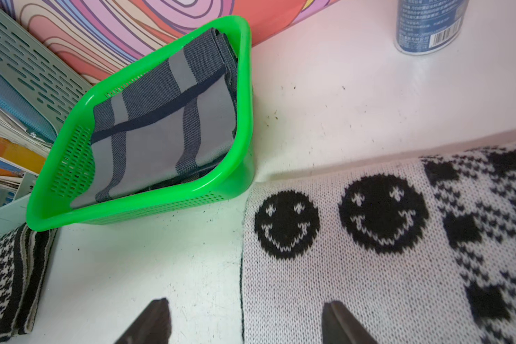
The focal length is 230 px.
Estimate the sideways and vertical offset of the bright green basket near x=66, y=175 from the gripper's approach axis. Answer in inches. 12.6 inches to the left, 3.2 inches down
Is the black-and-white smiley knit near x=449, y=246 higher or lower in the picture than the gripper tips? higher
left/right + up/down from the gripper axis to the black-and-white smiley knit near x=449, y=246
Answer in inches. 5.5 inches to the right, 0.9 inches down
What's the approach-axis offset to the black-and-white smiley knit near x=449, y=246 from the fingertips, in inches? around 2.6 inches
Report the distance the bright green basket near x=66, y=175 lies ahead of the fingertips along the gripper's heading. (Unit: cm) around 29.8 centimetres
